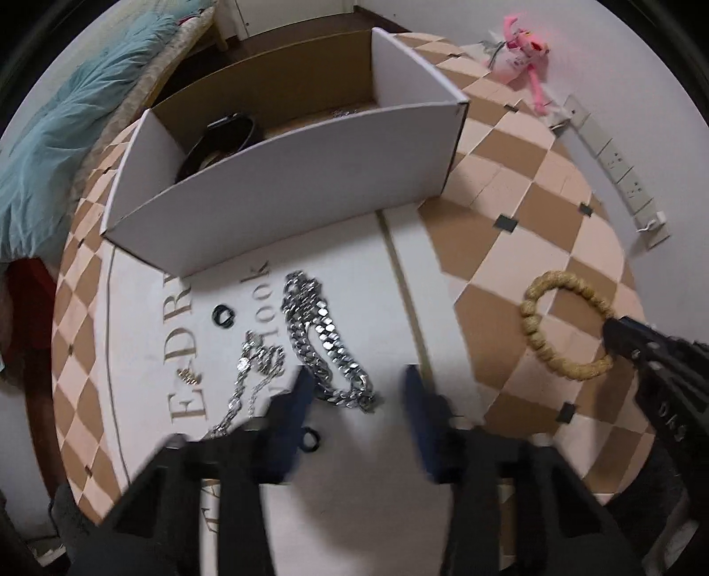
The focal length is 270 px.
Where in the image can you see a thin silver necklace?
[244,364]

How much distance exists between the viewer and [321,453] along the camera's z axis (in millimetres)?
120

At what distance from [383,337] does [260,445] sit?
80mm

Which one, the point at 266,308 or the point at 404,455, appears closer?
the point at 404,455

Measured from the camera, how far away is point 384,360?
130mm

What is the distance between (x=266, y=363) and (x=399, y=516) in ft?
0.357

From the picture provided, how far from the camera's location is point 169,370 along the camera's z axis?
13.6 centimetres

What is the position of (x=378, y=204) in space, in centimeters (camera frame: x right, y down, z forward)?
(1.2, -5.5, 14.7)

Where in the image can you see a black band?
(222, 138)

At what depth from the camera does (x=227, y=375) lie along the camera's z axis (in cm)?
13.4

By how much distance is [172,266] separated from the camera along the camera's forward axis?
13.5cm

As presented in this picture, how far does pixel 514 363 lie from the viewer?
0.406ft

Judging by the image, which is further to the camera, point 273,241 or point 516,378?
point 273,241

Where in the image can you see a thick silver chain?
(319,341)

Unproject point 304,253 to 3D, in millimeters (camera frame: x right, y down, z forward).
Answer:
(-29, -27, 149)

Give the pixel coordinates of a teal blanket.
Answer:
[58,111]

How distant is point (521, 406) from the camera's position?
117 mm

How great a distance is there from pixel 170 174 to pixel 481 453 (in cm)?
23.5

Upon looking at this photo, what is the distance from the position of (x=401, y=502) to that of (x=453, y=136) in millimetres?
181

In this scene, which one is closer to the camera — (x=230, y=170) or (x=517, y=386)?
(x=230, y=170)

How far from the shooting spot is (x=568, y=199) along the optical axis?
0.481 feet

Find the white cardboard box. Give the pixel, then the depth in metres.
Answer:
(284, 186), 0.111 metres
